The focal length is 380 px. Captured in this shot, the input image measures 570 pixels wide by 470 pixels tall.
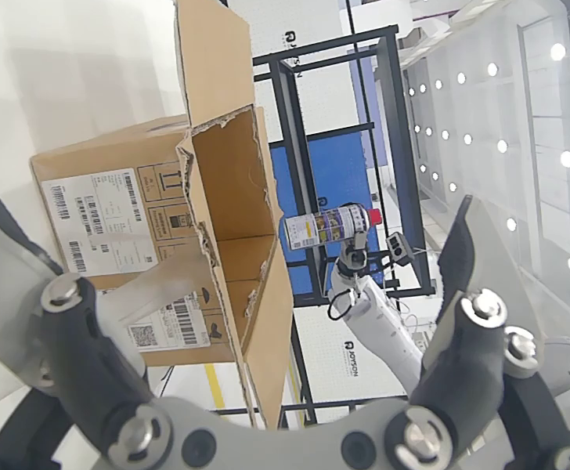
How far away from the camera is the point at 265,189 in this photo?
629 millimetres

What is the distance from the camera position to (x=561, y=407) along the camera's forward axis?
498 mm

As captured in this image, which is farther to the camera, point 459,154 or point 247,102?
point 459,154

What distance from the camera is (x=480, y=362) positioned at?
75mm

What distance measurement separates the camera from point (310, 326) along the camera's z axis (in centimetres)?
363.8

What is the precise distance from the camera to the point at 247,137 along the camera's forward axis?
0.598 meters

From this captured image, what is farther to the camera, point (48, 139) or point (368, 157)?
point (368, 157)

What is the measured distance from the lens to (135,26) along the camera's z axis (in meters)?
0.536

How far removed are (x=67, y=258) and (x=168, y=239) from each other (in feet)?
0.353

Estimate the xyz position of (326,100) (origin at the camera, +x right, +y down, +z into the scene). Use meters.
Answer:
(0.353, -1.141, 3.094)

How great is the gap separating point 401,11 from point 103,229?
4.964 metres

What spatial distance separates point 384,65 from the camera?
3.420ft

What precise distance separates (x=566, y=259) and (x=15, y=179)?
5738mm

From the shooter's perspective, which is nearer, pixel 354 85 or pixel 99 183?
pixel 99 183

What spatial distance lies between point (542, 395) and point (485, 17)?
20.002ft

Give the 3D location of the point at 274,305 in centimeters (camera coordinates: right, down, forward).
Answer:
(-1.5, 9.7, 53.5)

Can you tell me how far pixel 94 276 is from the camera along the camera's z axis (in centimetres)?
36.3
